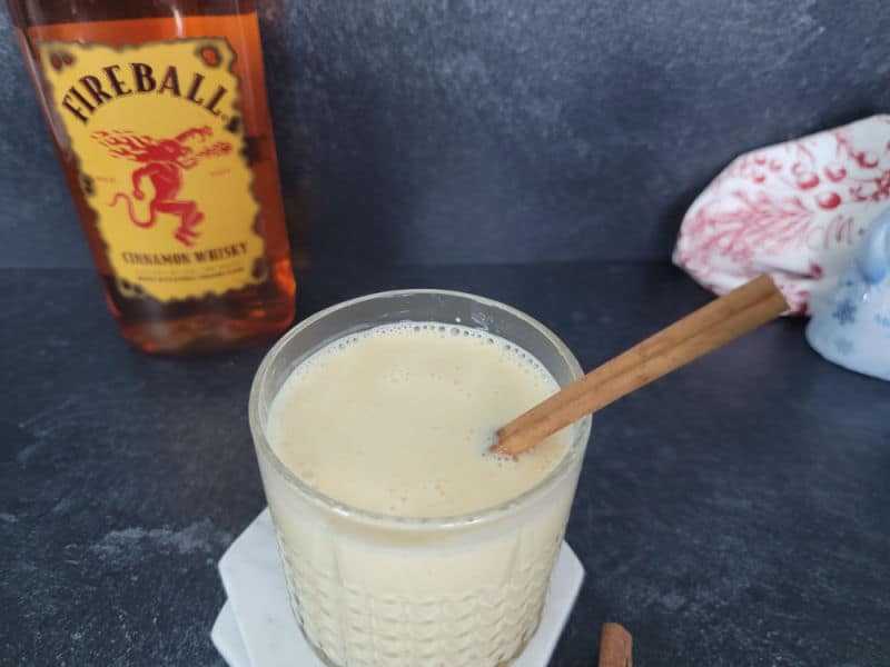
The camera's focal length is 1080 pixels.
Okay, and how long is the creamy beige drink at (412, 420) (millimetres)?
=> 81 millimetres
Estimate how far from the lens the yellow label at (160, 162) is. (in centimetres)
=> 36.0 centimetres
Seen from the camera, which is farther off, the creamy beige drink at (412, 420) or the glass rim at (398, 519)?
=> the creamy beige drink
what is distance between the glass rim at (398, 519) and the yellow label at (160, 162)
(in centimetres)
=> 17.1 centimetres
